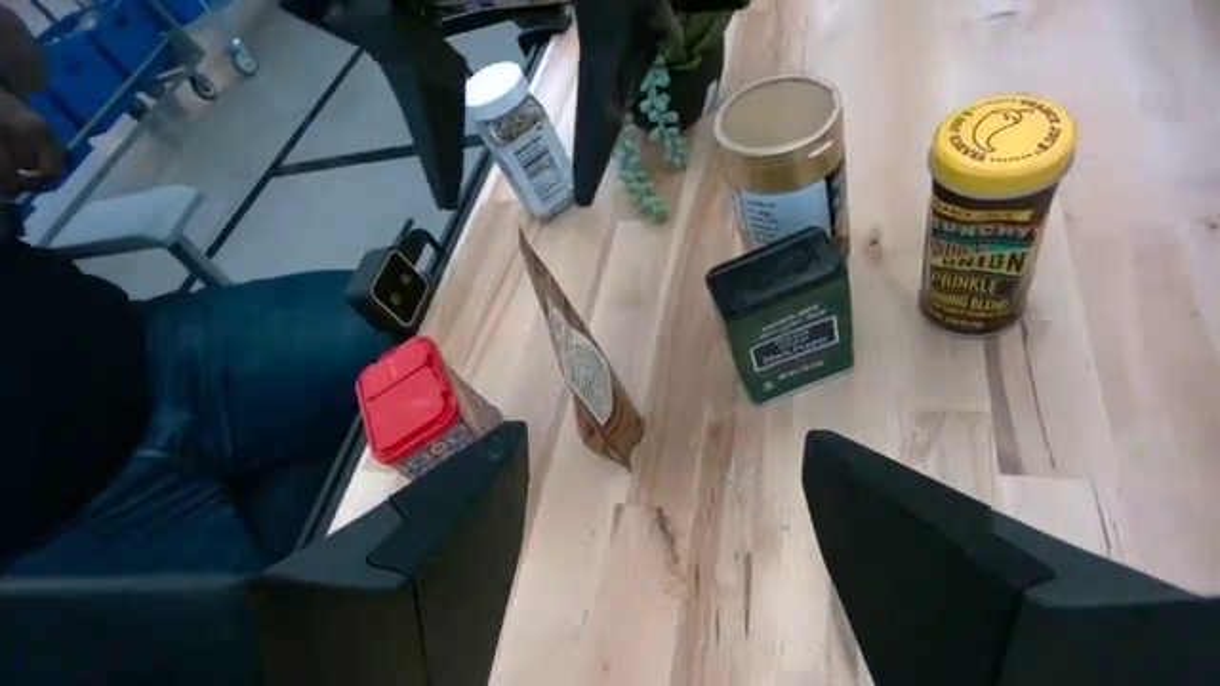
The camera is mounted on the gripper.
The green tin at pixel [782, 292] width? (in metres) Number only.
0.057
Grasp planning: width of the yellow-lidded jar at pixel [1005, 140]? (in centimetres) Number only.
4.4
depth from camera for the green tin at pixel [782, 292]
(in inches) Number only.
10.4
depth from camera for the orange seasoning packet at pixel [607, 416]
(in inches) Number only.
11.8
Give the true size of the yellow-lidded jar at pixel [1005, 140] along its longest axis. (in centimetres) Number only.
11.1
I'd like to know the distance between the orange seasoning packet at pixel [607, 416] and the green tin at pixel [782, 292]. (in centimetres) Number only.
10.1
